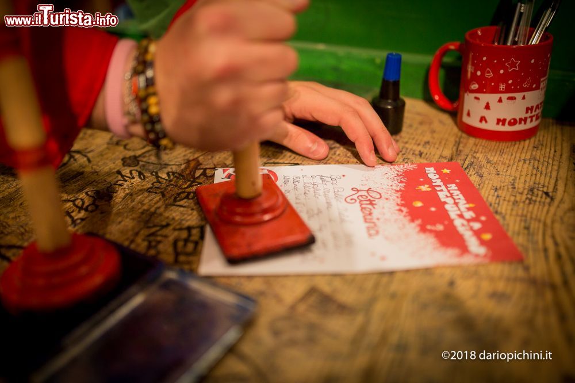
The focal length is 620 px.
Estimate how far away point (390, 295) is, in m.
0.396
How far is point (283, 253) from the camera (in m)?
0.423
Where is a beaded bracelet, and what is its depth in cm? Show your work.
Position in the image: (149, 95)
Edge pixels: (141, 41), (158, 148)
Apparent span = √((158 - 141)² + (148 - 41)²) = 108 px
Real span ≈ 7.5 cm
Distance = focal length · real span / apparent span = 620 · 7.5 / 108 = 43.1 cm
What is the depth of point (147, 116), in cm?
42.5
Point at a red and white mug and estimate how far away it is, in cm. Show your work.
Position in the image: (495, 85)
Edge pixels: (432, 60), (541, 104)
Apparent span = √((541 - 432)² + (104 - 60)²) = 118 px
Real span ≈ 10.8 cm
Distance = focal length · real span / apparent span = 620 · 10.8 / 118 = 56.7 cm
